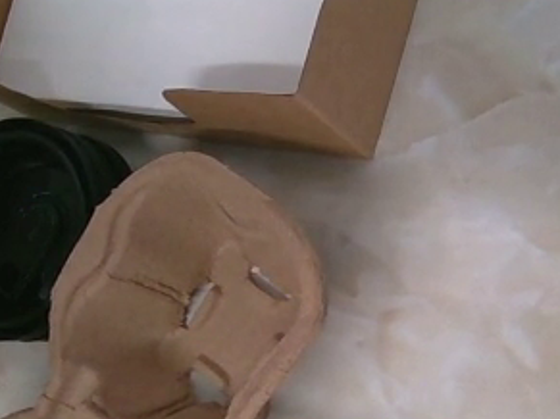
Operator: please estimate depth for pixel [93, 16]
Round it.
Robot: About 35 centimetres.
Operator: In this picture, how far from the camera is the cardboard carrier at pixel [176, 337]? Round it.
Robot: About 31 centimetres.
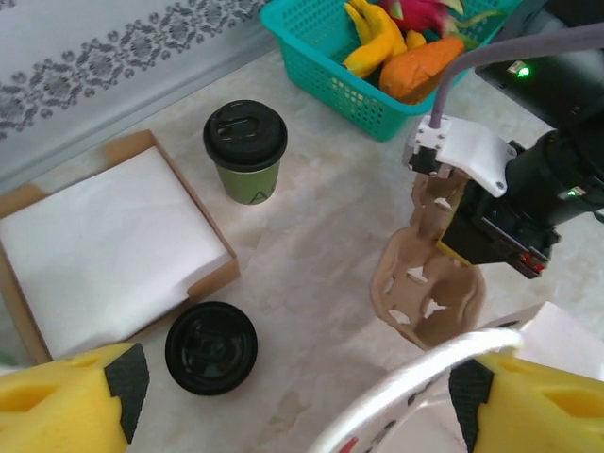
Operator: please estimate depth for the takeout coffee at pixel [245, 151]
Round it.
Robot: About 37 centimetres.
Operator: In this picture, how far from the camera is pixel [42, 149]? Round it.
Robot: About 50 centimetres.
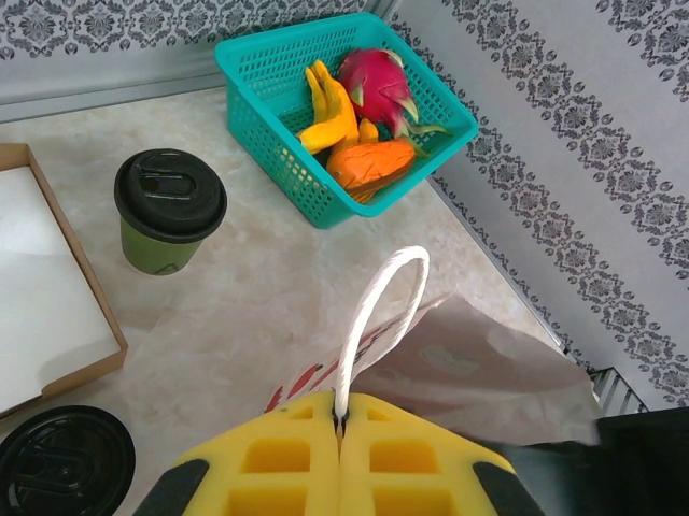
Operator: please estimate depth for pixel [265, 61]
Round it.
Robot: About 54 centimetres.
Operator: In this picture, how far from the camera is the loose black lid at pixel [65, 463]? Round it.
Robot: About 31 centimetres.
